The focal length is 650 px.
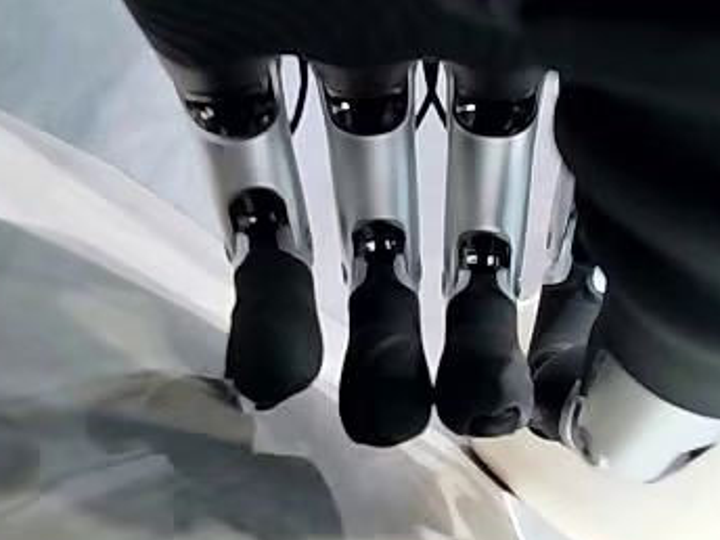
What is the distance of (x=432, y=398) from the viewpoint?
11.5 cm

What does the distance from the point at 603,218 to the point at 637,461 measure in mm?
49

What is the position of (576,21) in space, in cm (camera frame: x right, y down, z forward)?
(1.9, -2.2, 5.8)

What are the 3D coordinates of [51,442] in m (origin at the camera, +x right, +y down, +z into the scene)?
(-0.033, 0.019, 0.075)

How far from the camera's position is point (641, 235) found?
6.5cm

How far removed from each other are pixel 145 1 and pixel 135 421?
0.171ft

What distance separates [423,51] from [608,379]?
0.169 ft

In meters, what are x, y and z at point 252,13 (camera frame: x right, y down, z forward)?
(-0.013, -0.031, 0.088)

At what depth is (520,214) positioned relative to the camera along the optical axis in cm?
15.1

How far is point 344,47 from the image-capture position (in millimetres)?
90

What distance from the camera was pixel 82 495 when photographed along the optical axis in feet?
0.235

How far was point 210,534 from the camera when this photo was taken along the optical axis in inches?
2.95

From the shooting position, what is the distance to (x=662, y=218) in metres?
0.061

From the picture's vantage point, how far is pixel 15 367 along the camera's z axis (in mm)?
83

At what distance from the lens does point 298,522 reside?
8.5 centimetres
